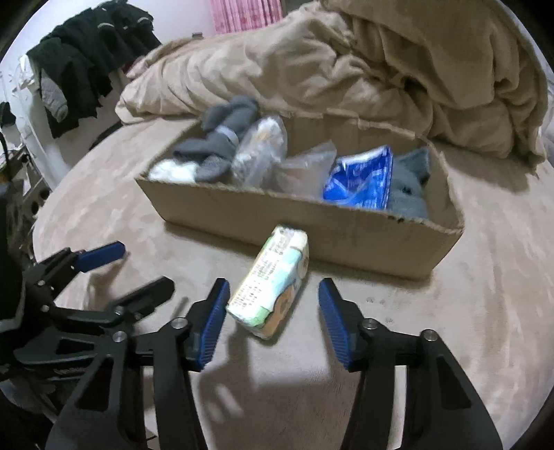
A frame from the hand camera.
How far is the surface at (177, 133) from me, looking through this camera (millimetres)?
389 mm.
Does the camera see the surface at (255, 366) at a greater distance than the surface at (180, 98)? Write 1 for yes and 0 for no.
0
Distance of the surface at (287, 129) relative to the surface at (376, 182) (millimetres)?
114 mm.
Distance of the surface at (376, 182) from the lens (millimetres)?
143 mm.
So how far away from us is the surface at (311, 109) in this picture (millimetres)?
310 mm.
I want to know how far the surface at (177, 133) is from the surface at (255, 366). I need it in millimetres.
441 mm.
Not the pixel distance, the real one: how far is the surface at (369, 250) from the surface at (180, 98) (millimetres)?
510 mm.
